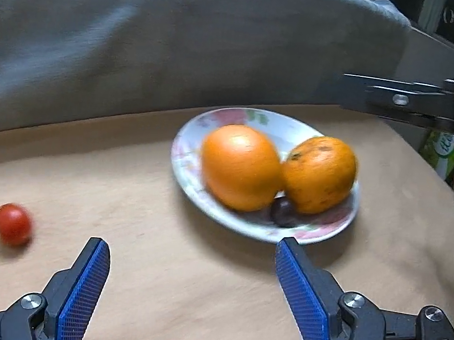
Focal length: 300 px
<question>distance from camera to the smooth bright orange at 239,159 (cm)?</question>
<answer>21.8 cm</answer>
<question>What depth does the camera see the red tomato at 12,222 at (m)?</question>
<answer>0.184 m</answer>
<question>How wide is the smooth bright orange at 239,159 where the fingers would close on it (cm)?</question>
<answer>6.2 cm</answer>
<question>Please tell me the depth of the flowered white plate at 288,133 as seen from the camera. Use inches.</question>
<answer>12.6 in</answer>
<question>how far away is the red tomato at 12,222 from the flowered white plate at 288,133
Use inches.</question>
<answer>11.3 in</answer>
